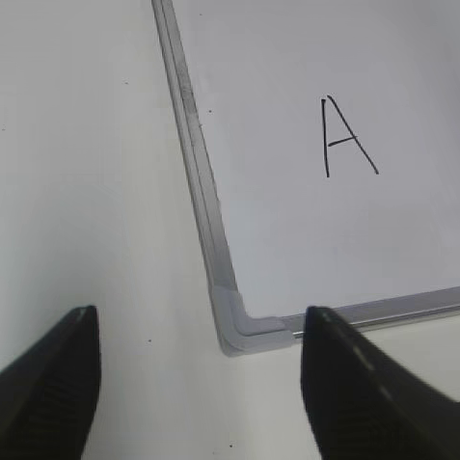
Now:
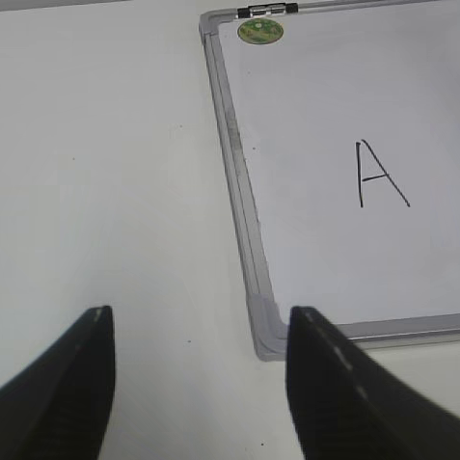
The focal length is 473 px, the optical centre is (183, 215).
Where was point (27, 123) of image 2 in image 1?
out of view
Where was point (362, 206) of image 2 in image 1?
[328, 176]
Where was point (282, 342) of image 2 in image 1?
[246, 339]
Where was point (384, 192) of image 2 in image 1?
[351, 158]
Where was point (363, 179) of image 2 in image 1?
[329, 144]
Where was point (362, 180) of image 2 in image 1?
[328, 145]
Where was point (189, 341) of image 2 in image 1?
[150, 342]
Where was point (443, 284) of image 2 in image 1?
[410, 261]
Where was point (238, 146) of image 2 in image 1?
[192, 108]
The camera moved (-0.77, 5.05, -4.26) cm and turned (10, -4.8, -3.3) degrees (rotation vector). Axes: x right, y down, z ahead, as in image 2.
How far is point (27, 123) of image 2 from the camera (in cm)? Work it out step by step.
Same point in image 1: out of view, so can't triangulate
Estimated depth ≈ 52.3 cm
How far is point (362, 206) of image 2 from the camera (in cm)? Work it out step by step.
Same point in image 1: (328, 176)
Lens distortion: small
Corrected for the turn = (328, 176) rotated by (-10, 4.8, 3.3) degrees = (373, 269)
Parallax in y = 269 − 206 = 63 px
Pixels from centre = 269 − 215 = 54 px
Depth = (focal length × move down − pixels from centre × move ahead) / parallax = (473 × 5.05 − 54 × (-4.26)) / 63 = (2388.65 − (-230.04)) / 63 = 2618.69 / 63 = 41.6 cm
